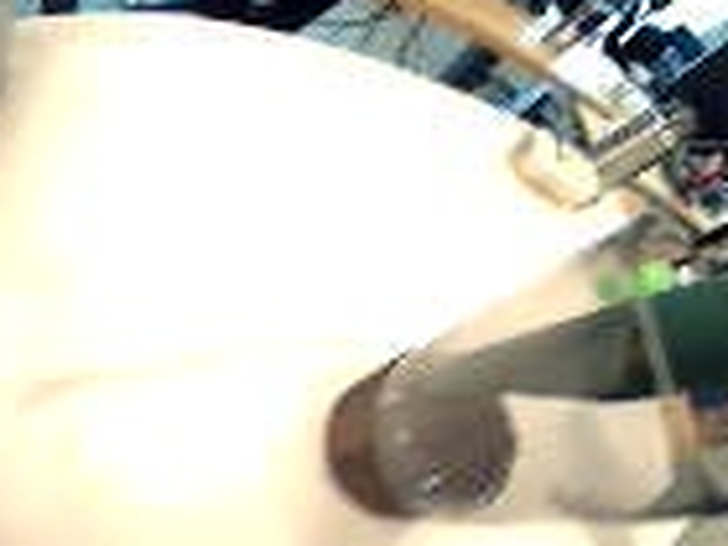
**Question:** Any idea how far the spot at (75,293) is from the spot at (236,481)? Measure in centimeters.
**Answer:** The vector from the spot at (75,293) to the spot at (236,481) has a length of 18.7 cm.

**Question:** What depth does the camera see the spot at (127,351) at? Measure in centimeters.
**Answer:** In this image, the depth of the spot at (127,351) is roughly 27.0 cm.

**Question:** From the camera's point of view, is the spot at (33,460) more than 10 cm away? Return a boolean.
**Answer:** true

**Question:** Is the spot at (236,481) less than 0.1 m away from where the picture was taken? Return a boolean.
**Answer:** false

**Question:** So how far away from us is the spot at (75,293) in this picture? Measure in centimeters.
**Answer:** The camera is separated from the spot at (75,293) by 27.2 cm.

